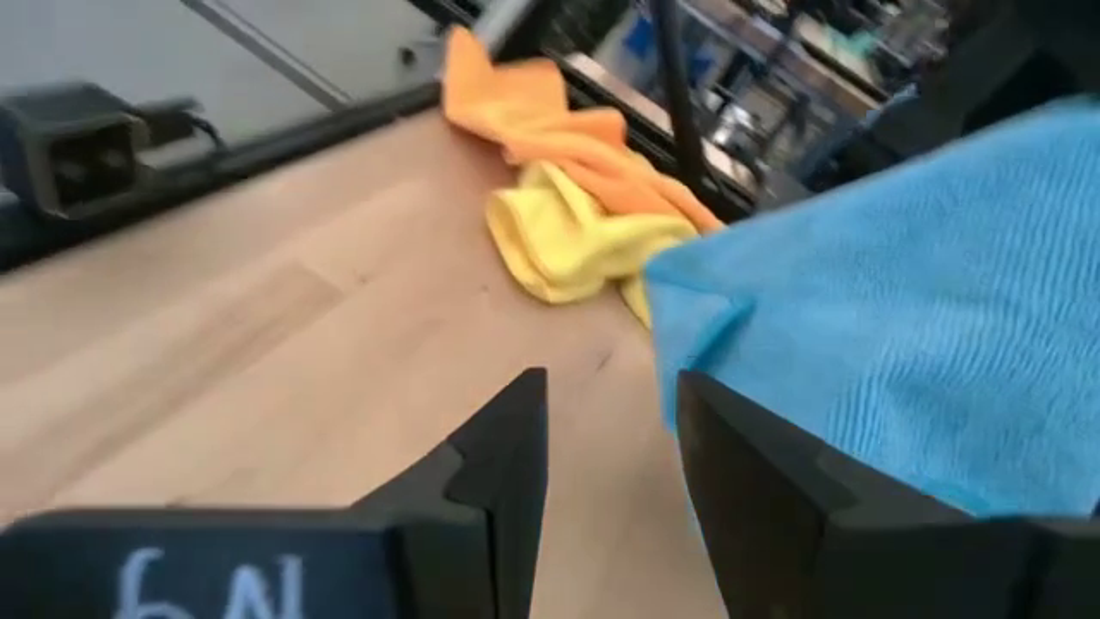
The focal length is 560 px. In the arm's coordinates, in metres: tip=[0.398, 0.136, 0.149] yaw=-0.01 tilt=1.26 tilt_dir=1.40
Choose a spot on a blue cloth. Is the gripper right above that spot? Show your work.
Blue cloth: pixel (956, 239)
Spot straight below the gripper: below the image
Error right in the image ≈ 0.087 m
Error up in the image ≈ 0.053 m
Image right, in the arm's axes = (cos(yaw), sin(yaw)) = (cos(-0.01), sin(-0.01)) = (1.000, -0.010)
Image up, in the arm's axes = (-sin(yaw), cos(yaw)) = (0.010, 1.000)
Move = error right · image right + error up · image up = 0.087 · (1.000, -0.010) + 0.053 · (0.010, 1.000) = (0.088, 0.052) m
New position = tip + move = (0.398, 0.136) + (0.088, 0.052) = (0.486, 0.188) m
Length of the move = √(0.088² + 0.052²) = 0.102 m
Lined up (within 0.02 m)? 0.102 ≥ 0.02, so no
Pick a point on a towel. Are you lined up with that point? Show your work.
Towel: pixel (571, 248)
Spot straight below the gripper: below the image
Error right in the image ≈ 0.062 m
Error up in the image ≈ 0.242 m
Image right, in the arm's axes = (cos(yaw), sin(yaw)) = (cos(-0.01), sin(-0.01)) = (1.000, -0.010)
Image up, in the arm's axes = (-sin(yaw), cos(yaw)) = (0.010, 1.000)
Move = error right · image right + error up · image up = 0.062 · (1.000, -0.010) + 0.242 · (0.010, 1.000) = (0.064, 0.241) m
New position = tip + move = (0.398, 0.136) + (0.064, 0.241) = (0.462, 0.377) m
Length of the move = √(0.064² + 0.241²) = 0.249 m
Lined up (within 0.02 m)? 0.249 ≥ 0.02, so no
